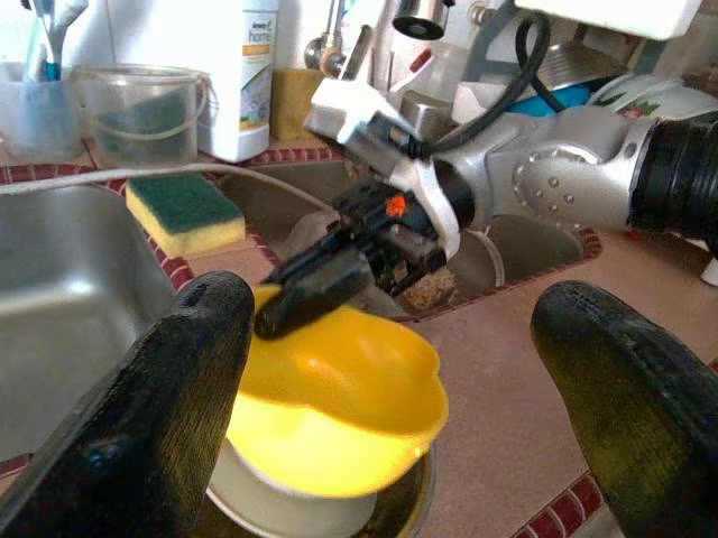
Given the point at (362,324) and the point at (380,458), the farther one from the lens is the point at (362,324).
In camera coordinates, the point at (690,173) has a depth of 206 millimeters.
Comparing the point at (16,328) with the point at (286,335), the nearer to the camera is the point at (286,335).
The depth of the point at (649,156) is 215 millimeters.
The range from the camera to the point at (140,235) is 401 millimeters.
